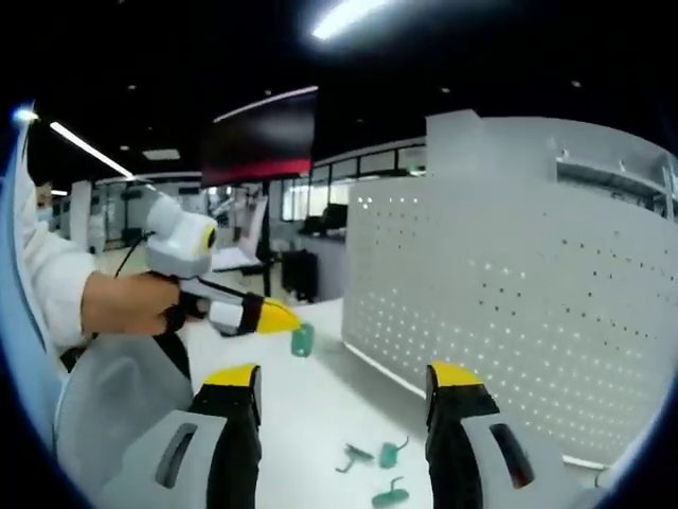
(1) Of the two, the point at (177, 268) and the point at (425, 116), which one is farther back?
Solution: the point at (425, 116)
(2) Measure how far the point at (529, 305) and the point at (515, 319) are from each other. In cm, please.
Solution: 2.7 centimetres
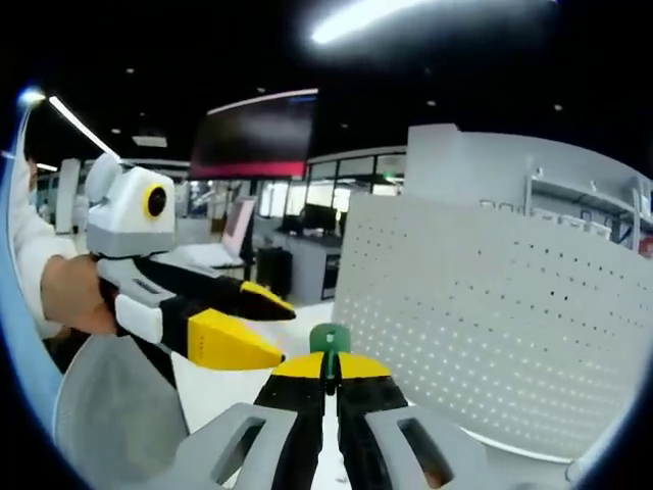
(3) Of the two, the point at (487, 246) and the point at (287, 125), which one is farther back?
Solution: the point at (287, 125)
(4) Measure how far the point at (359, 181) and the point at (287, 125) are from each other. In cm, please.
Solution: 385.2 centimetres
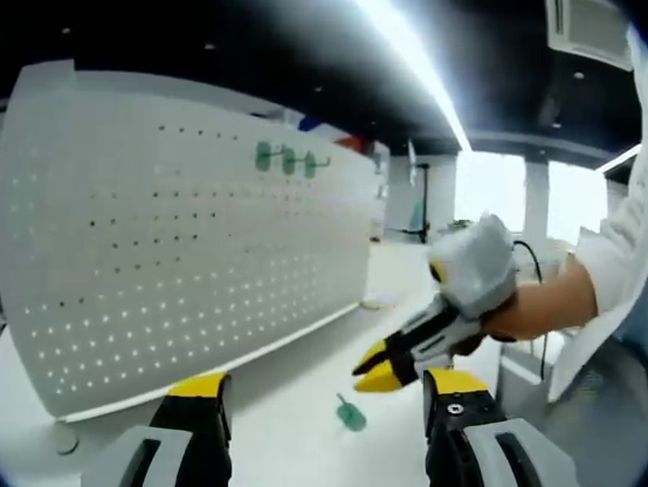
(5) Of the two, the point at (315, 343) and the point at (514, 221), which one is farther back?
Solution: the point at (514, 221)
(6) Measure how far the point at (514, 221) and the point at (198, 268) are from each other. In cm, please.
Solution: 543.8 centimetres
